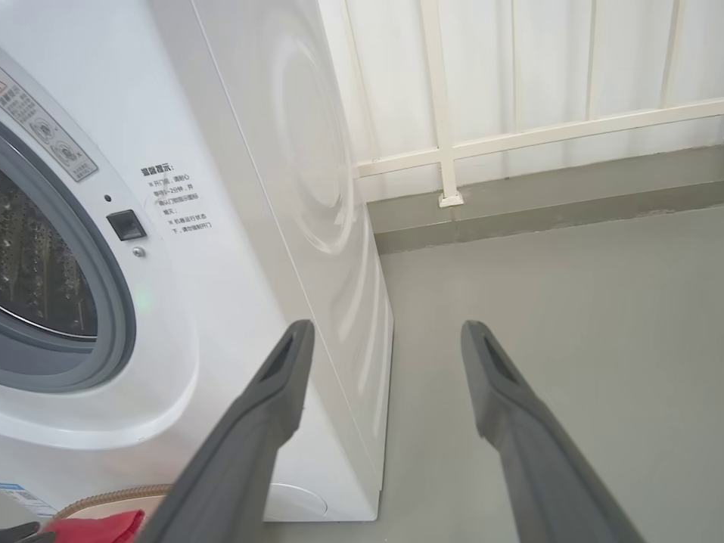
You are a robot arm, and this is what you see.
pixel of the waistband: not in the image
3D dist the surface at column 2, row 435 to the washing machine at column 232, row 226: 45.5 cm
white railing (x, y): column 573, row 128
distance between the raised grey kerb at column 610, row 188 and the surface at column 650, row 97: 23.5 cm
